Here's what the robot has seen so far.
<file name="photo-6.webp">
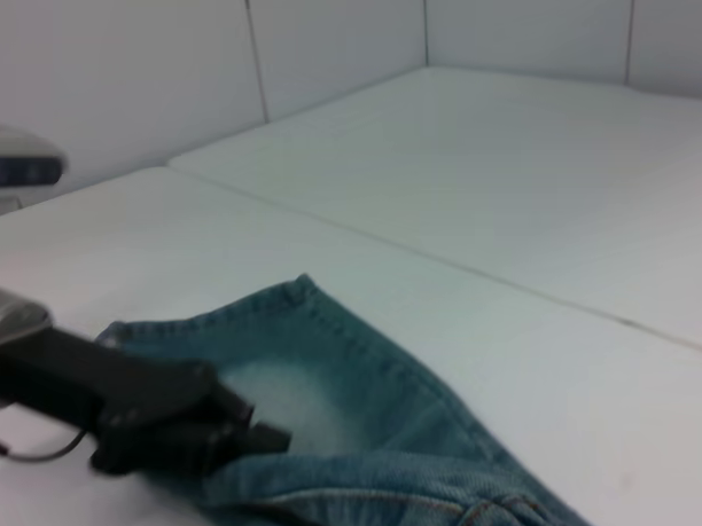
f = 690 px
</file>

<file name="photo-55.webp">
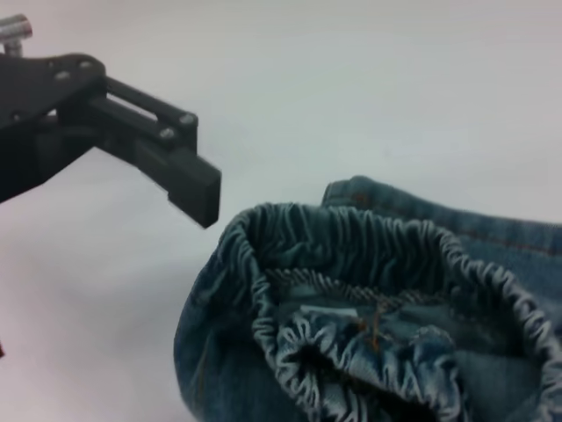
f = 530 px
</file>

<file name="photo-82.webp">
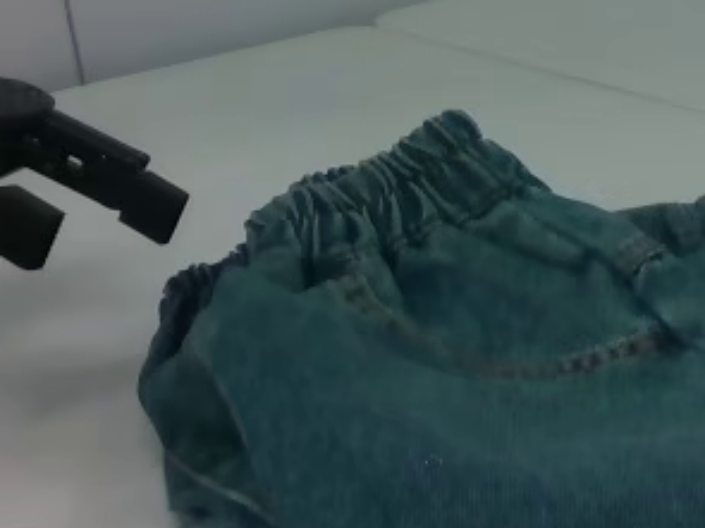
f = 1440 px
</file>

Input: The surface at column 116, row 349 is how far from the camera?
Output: 55.6 cm
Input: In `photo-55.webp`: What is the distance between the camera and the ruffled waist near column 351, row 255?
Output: 25.2 cm
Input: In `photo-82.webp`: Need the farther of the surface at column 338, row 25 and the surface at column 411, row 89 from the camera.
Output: the surface at column 338, row 25
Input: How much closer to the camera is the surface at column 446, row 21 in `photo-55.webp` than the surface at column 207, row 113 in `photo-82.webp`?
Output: 38.1 cm
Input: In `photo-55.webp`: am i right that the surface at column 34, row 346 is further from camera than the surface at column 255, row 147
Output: no
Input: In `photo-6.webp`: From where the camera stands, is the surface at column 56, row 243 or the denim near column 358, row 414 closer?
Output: the denim near column 358, row 414
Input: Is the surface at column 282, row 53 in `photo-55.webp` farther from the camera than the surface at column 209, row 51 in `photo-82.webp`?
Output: no
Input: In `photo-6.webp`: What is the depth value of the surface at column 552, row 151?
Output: 88.1 cm
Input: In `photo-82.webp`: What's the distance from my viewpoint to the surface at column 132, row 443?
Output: 48.9 cm
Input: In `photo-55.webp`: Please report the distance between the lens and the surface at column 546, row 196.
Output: 32.5 cm
